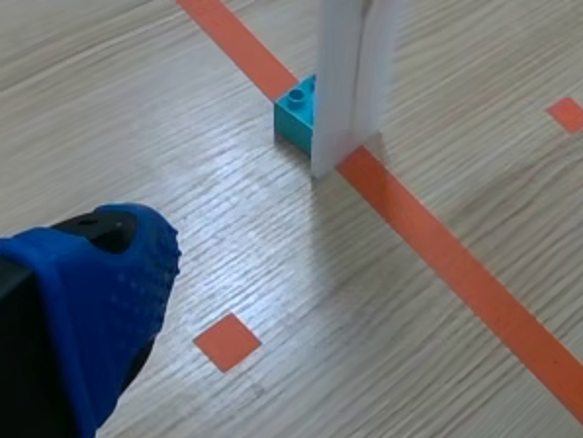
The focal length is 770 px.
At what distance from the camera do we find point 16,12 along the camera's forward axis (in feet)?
1.354

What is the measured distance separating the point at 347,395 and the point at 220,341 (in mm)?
56

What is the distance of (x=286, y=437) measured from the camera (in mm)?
297

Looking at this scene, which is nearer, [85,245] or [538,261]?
[85,245]

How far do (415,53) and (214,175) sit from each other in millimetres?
132

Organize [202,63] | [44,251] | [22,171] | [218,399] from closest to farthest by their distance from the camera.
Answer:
[44,251], [218,399], [22,171], [202,63]

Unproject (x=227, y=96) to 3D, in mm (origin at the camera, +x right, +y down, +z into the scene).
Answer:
(-31, -61, 388)

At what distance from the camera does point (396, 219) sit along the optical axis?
35.1 cm

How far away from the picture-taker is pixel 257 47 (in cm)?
40.6

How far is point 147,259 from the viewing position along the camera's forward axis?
0.356 feet

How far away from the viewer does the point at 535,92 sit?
0.397m

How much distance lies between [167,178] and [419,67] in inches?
5.72

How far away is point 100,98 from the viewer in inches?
15.12

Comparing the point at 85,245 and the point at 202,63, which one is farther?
the point at 202,63

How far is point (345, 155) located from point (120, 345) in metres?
0.271

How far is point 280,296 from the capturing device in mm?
329

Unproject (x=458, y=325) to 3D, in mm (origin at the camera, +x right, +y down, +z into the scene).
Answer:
(71, 45, 323)

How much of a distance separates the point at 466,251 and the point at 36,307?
27.4 centimetres

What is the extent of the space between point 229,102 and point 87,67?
0.241ft

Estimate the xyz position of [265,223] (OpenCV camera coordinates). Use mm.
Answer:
(-11, 2, 348)

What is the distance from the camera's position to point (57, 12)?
0.414m

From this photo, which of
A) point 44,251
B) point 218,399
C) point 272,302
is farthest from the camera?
point 272,302

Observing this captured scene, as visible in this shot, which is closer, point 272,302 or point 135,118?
point 272,302
